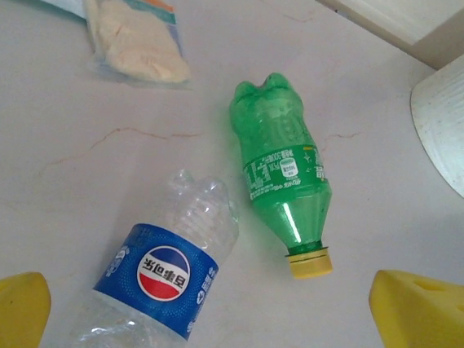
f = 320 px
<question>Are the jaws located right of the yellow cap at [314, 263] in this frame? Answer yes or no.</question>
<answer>no</answer>
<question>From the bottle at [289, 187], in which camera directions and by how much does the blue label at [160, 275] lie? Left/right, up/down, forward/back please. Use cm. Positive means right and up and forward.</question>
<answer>[-8.2, -3.9, -7.0]</answer>
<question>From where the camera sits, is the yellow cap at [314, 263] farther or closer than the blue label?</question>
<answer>farther</answer>
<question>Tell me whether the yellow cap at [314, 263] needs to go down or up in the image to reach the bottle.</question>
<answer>up</answer>
